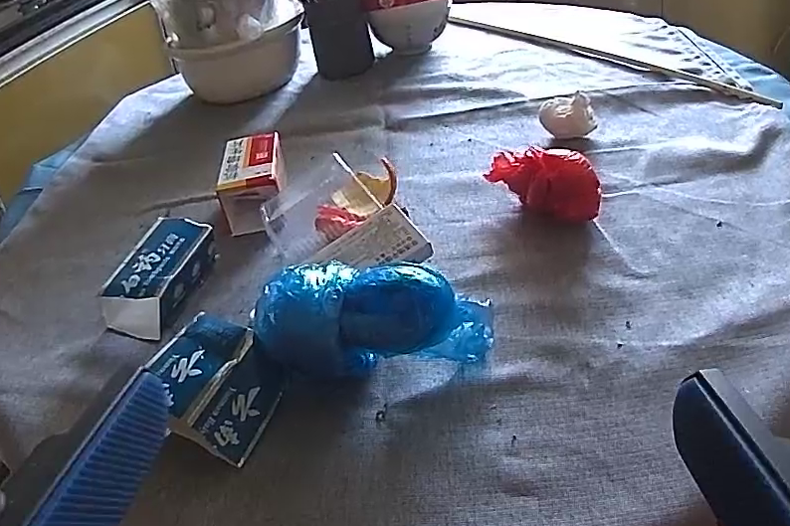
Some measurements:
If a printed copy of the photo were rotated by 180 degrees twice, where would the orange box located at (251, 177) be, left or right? left
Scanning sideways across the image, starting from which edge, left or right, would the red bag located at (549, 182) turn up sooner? right
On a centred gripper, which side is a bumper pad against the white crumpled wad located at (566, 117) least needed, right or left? left
